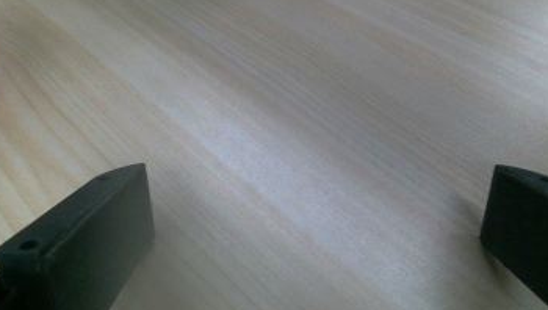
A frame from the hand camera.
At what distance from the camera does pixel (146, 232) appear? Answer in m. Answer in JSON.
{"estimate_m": 0.088}

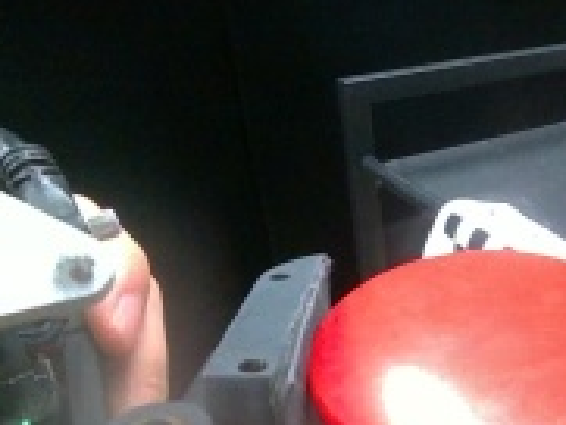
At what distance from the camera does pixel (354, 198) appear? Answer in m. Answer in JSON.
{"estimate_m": 0.300}

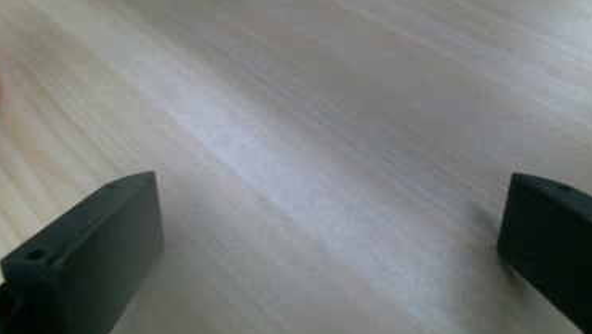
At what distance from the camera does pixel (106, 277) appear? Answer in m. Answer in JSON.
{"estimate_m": 0.063}

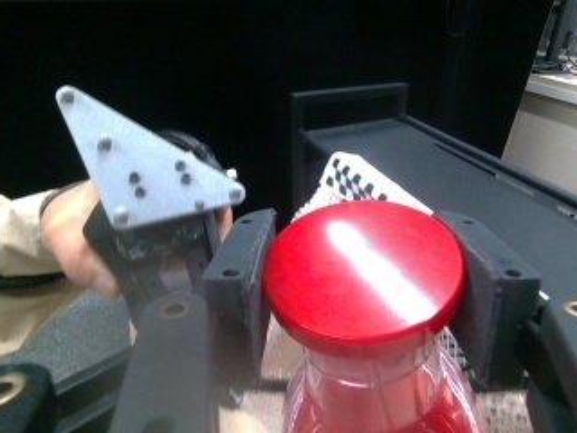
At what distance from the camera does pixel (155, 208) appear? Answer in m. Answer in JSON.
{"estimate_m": 0.194}

